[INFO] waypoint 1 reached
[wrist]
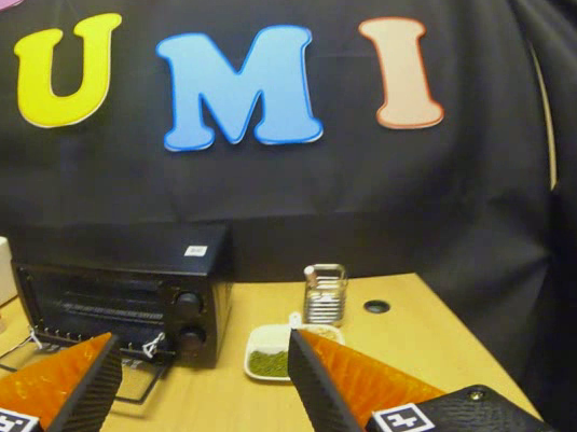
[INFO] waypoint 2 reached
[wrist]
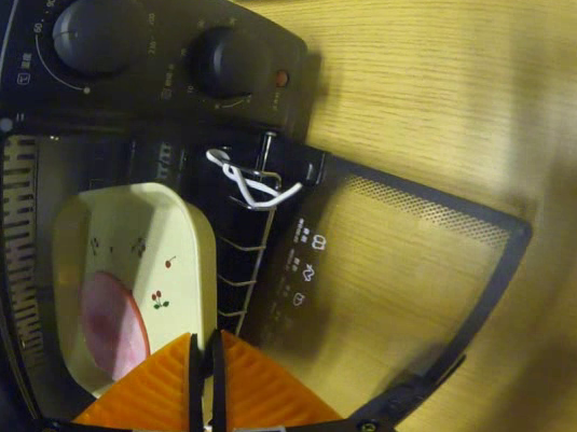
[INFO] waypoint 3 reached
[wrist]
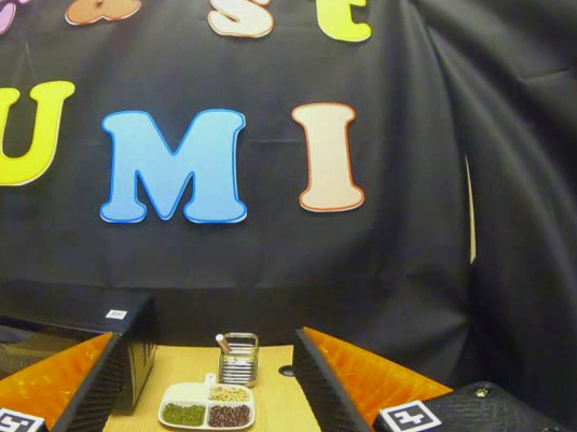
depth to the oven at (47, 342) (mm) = 384
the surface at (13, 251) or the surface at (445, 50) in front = surface at (13, 251)
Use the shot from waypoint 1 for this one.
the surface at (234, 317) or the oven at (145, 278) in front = oven at (145, 278)
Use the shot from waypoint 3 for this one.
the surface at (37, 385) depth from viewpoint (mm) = 82
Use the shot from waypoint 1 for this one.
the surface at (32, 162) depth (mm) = 645
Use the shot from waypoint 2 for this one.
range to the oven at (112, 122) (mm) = 118
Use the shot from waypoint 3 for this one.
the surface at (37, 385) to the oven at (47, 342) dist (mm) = 423
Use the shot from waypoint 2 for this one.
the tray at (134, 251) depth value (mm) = 167
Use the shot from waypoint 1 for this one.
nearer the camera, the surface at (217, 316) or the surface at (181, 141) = surface at (217, 316)
